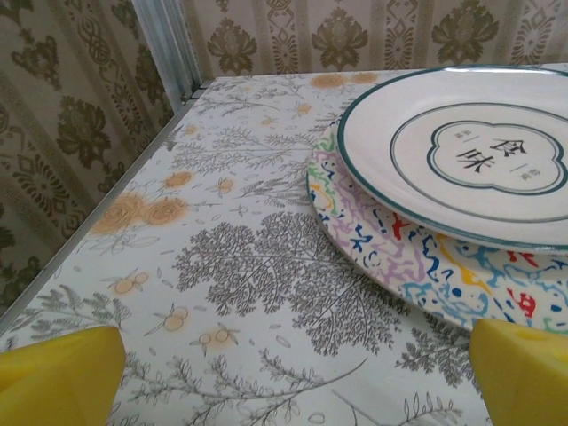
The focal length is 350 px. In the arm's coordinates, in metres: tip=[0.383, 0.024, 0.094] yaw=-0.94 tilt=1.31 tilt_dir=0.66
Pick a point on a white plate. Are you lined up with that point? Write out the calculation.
White plate: at (458, 146)
Where the gripper would land if lowered vertically: below the image
Gap right in the image: about 0.111 m
Gap up in the image: about 0.163 m
Image right, in the arm's axes = (cos(yaw), sin(yaw)) = (cos(-0.94), sin(-0.94)) = (0.590, -0.808)
Image up, in the arm's axes = (-sin(yaw), cos(yaw)) = (0.808, 0.590)
Move = gap right * image right + gap up * image up = 0.111 * (0.590, -0.808) + 0.163 * (0.808, 0.590) = (0.197, 0.006) m
New position = tip + move = (0.383, 0.024) + (0.197, 0.006) = (0.580, 0.030) m
Length of the move = sqrt(0.197^2 + 0.006^2) = 0.197 m
Lined up (within 0.02 m)? 0.197 >= 0.02, so no
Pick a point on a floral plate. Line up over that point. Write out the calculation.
Floral plate: at (462, 281)
Where the gripper would land if lowered vertically: below the image
Gap right in the image: about 0.077 m
Gap up in the image: about 0.058 m
Image right, in the arm's axes = (cos(yaw), sin(yaw)) = (cos(-0.94), sin(-0.94)) = (0.590, -0.808)
Image up, in the arm's axes = (-sin(yaw), cos(yaw)) = (0.808, 0.590)
Move = gap right * image right + gap up * image up = 0.077 * (0.590, -0.808) + 0.058 * (0.808, 0.590) = (0.092, -0.028) m
New position = tip + move = (0.383, 0.024) + (0.092, -0.028) = (0.475, -0.004) m
Length of the move = sqrt(0.092^2 + (-0.028)^2) = 0.096 m
Already lined up (within 0.02 m)? 0.096 >= 0.02, so no
